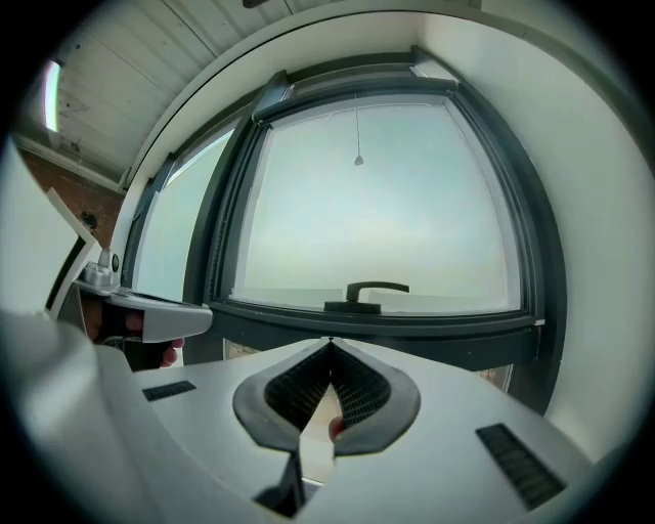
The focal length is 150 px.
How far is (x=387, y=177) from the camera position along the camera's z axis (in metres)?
0.376

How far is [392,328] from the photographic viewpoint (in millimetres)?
242

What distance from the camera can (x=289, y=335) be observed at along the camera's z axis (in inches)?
11.64

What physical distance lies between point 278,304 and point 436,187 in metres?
0.512

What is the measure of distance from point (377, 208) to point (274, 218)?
0.986 feet

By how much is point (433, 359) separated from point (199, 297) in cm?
58.9

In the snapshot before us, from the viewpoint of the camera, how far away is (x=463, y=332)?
0.203 meters

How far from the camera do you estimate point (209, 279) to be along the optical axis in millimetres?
381

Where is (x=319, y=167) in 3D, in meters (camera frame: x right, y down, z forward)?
(-0.033, -0.306, 0.445)

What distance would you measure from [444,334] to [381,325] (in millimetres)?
112

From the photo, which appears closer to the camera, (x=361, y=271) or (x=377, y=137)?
(x=361, y=271)

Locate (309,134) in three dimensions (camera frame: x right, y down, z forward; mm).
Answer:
(-80, -502, 497)

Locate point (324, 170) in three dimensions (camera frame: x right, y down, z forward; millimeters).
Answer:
(-16, -288, 437)

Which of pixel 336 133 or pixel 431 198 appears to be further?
pixel 336 133

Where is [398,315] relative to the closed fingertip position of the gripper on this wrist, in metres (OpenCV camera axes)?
(0.135, 0.045, 0.161)

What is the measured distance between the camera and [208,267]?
0.390 meters

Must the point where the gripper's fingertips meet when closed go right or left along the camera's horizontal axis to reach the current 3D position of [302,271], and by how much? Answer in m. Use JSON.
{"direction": "left", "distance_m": 0.064}

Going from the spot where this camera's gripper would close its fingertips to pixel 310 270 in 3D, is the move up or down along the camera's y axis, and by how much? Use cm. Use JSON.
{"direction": "up", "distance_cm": 3.4}

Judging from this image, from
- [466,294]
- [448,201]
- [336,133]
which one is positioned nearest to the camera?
[466,294]

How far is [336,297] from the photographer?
0.353 m

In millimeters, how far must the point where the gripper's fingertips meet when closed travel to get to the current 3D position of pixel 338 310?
205

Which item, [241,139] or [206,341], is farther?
[241,139]

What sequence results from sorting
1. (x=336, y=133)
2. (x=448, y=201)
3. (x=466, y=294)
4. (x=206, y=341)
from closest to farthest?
1. (x=466, y=294)
2. (x=448, y=201)
3. (x=206, y=341)
4. (x=336, y=133)

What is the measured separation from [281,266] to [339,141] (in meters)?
0.457

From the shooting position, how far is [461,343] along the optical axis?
206 mm

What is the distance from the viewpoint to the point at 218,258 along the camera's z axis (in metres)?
0.404

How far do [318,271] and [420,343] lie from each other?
265 millimetres
